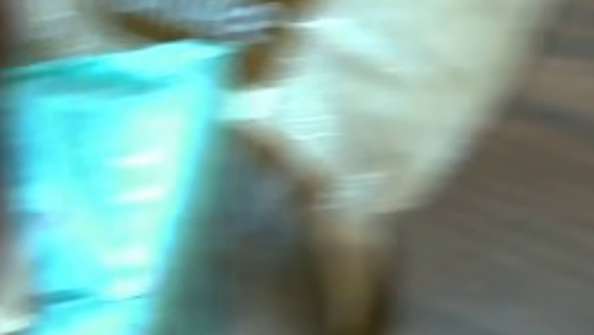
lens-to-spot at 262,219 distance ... 19.1 centimeters
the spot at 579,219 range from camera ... 17.5 centimeters
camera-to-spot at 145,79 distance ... 17.8 centimeters
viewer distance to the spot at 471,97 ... 18.2 centimeters
